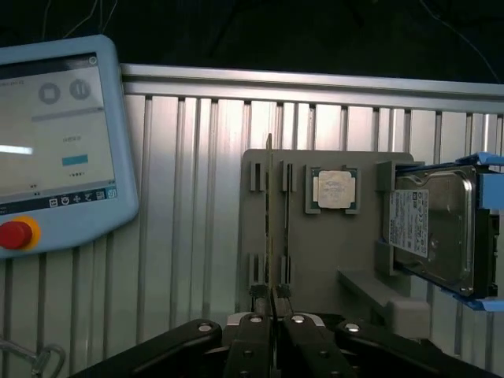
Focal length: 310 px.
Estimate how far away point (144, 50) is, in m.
1.184
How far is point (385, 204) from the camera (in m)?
0.365
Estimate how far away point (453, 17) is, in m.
1.226
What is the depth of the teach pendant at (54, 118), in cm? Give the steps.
Physical size: about 22.5 cm
Opposite edges: (44, 42), (71, 246)
Size in pixels = sqrt((71 - 44)^2 + (246 - 42)^2) = 206 px
Depth = focal length * physical size / size in pixels = 310 * 22.5 / 206 = 33.9 cm
